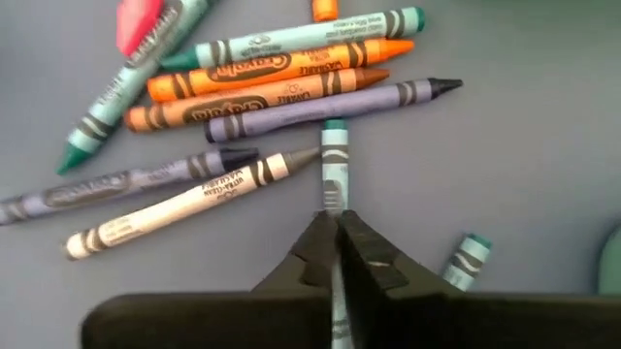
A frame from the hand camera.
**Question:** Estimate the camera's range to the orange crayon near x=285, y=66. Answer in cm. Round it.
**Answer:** 11 centimetres.

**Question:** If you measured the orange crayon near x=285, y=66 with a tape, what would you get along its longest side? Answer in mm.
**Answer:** 93 millimetres.

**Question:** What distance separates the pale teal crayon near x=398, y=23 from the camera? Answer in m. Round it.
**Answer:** 0.11 metres.

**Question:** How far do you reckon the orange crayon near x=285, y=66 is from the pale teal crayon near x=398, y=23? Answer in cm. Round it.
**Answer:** 4 centimetres.

